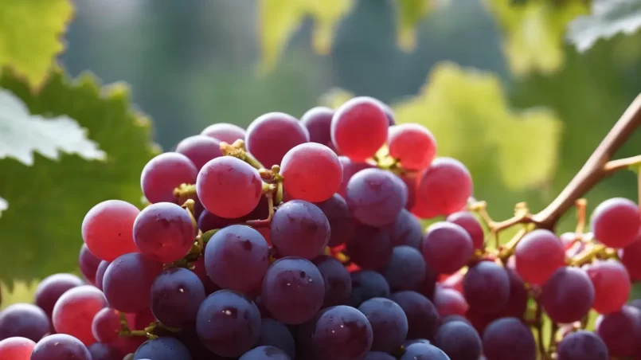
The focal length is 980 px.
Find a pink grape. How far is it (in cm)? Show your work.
Position in the image: (228, 187)
Edges: (198, 177), (259, 197)
Apparent size = sqrt((259 - 198)^2 + (197 - 177)^2) = 64 px
Real size ≈ 1.8 cm
Distance = focal length * real size / apparent size = 980 * 1.8 / 64 = 27.6 cm
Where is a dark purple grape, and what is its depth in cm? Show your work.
Position in the image: (293, 290)
Edges: (293, 257), (293, 323)
Apparent size = 323 - 257 = 66 px
Real size ≈ 1.8 cm
Distance = focal length * real size / apparent size = 980 * 1.8 / 66 = 26.7 cm
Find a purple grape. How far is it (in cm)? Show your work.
Position in the image: (236, 258)
Edges: (236, 225), (237, 291)
Apparent size = sqrt((237 - 236)^2 + (291 - 225)^2) = 66 px
Real size ≈ 1.8 cm
Distance = focal length * real size / apparent size = 980 * 1.8 / 66 = 26.7 cm
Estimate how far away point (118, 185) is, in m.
0.392
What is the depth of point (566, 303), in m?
0.312
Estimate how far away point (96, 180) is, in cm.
39.0
